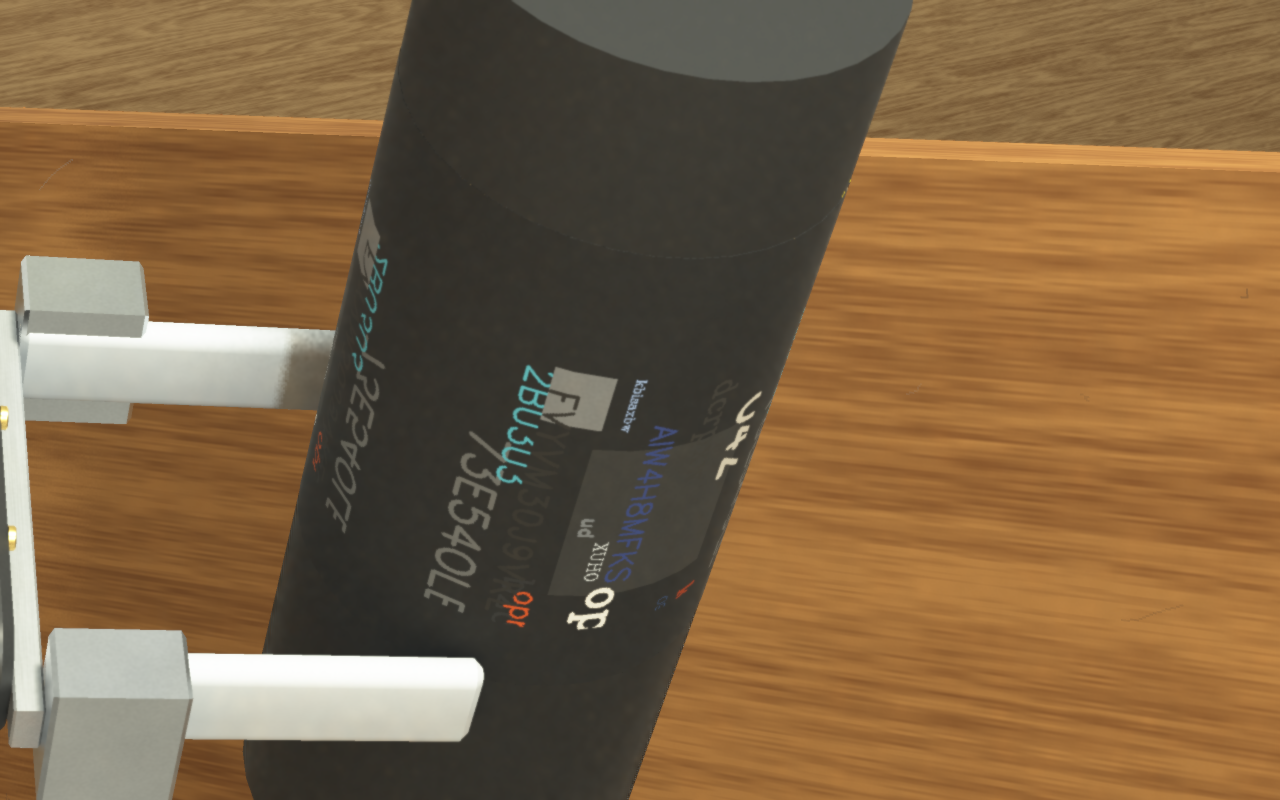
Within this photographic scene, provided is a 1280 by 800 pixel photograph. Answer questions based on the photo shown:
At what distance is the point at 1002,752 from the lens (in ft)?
3.00

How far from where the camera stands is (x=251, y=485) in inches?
41.83

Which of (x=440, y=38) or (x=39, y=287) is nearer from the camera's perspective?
(x=440, y=38)

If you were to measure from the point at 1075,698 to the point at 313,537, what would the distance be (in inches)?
12.39

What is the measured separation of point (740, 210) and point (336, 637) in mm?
145

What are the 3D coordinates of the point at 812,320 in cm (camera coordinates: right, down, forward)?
(4.9, -2.3, 90.6)

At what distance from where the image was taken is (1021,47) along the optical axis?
3068mm

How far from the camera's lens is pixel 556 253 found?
1.855ft

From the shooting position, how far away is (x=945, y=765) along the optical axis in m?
0.93

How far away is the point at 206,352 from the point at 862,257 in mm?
263

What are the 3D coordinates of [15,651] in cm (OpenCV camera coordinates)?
(-12.0, 4.8, 60.8)

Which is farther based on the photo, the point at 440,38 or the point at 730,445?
the point at 730,445

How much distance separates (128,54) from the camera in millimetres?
2685

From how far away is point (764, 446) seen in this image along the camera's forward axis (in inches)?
36.62

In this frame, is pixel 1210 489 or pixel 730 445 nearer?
pixel 730 445

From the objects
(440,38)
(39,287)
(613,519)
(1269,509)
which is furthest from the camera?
(1269,509)

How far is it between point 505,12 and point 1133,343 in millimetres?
345

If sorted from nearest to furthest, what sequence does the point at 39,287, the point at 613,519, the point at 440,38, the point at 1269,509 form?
1. the point at 440,38
2. the point at 613,519
3. the point at 39,287
4. the point at 1269,509

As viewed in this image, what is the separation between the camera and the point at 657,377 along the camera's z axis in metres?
0.58

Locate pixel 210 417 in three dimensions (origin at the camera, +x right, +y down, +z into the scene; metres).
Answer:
(-0.144, 0.006, 1.064)

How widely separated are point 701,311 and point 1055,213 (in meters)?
0.29

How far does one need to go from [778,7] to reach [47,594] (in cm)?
64.5

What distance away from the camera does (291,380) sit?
2.262ft
